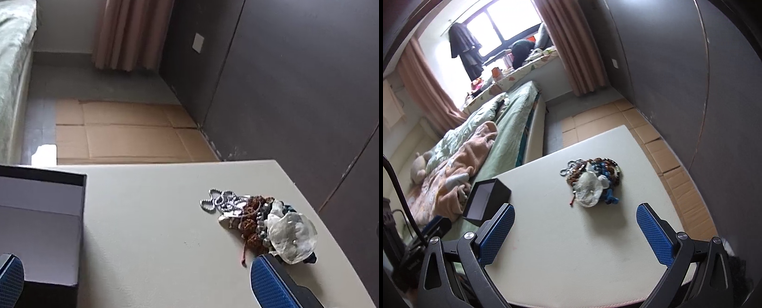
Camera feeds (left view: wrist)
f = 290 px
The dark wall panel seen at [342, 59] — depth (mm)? 691mm.
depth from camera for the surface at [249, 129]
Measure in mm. 1073mm.
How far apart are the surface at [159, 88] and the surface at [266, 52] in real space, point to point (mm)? 834mm.
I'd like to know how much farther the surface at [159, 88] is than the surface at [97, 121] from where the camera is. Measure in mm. 452mm.
